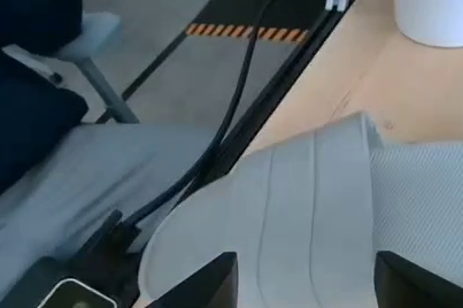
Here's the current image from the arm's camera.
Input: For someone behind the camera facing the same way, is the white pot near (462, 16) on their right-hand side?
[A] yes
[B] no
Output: [A]
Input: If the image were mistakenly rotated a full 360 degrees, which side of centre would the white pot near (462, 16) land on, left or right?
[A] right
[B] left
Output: [A]
